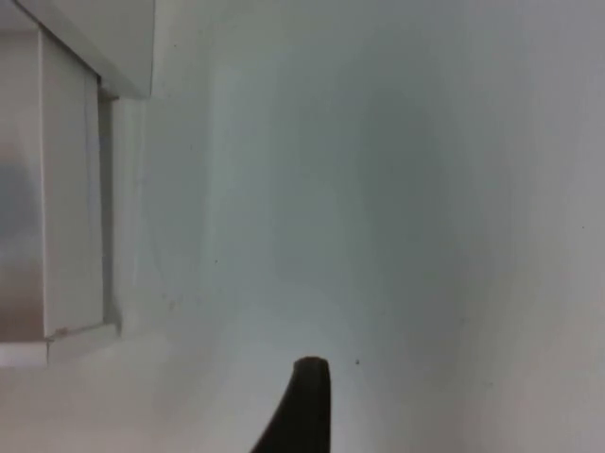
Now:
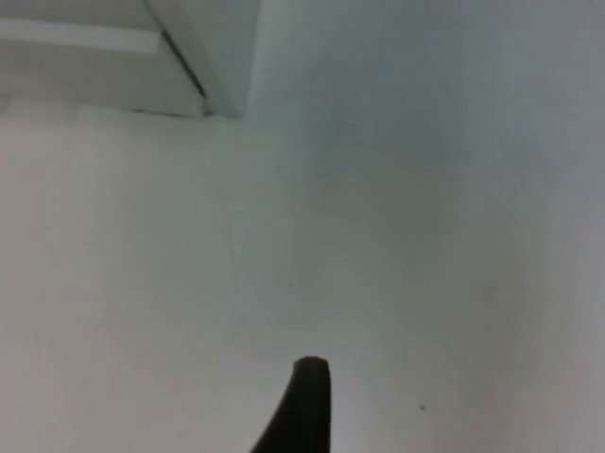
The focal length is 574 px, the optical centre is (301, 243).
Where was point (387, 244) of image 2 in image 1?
[310, 207]
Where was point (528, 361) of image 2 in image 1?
[461, 303]
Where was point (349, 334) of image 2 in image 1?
[283, 302]
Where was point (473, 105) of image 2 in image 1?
[380, 51]
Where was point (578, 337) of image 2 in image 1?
[507, 273]
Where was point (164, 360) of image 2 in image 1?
[104, 354]
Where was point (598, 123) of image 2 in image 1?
[508, 52]
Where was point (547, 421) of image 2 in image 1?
[485, 359]
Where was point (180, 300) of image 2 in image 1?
[110, 291]
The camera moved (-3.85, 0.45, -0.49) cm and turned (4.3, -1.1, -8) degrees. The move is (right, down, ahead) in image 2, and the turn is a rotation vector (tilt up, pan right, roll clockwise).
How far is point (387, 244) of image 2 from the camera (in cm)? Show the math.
Same point in image 1: (310, 207)
Lens distortion: small
Without the rotation = (310, 207) rotated by (-4.3, 1.1, 8) degrees = (323, 252)
Disparity in x = 323 - 387 = -64 px
Pixels from centre = 323 - 301 = 22 px
Depth = (focal length × move right - pixels from centre × move ahead) / disparity = (574 × (-3.85) - 22 × (-0.49)) / (-64) = (-2209.9 - (-10.78)) / (-64) = -2199.12 / (-64) = 34.4 cm
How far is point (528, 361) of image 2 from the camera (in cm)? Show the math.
Same point in image 1: (461, 303)
Lens distortion: small
Without the rotation = (461, 303) rotated by (-4.3, 1.1, 8) degrees = (462, 370)
Disparity in x = 462 - 528 = -66 px
Pixels from centre = 462 - 301 = 161 px
Depth = (focal length × move right - pixels from centre × move ahead) / disparity = (574 × (-3.85) - 161 × (-0.49)) / (-66) = (-2209.9 - (-78.89)) / (-66) = -2131.01 / (-66) = 32.3 cm
